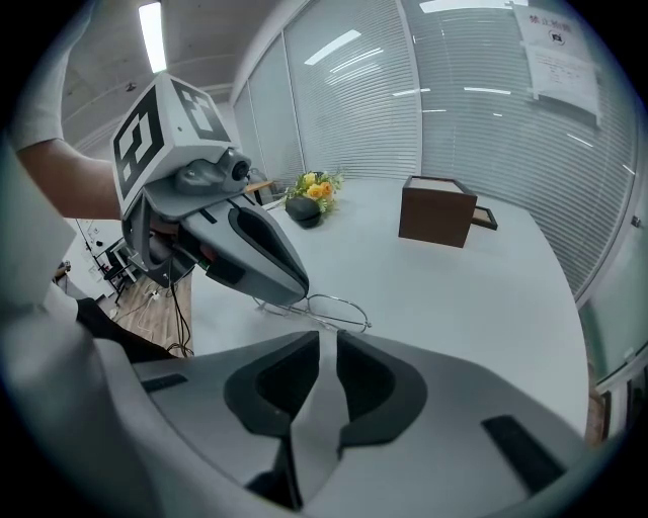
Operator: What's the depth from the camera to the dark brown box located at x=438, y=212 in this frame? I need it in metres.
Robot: 0.22
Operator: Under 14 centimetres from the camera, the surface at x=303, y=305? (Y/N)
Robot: N
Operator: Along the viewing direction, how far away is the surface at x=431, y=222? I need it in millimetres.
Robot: 236
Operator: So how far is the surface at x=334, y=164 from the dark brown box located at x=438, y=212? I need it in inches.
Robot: 43
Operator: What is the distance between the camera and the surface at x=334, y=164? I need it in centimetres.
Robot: 110
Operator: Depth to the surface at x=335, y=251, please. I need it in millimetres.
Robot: 280
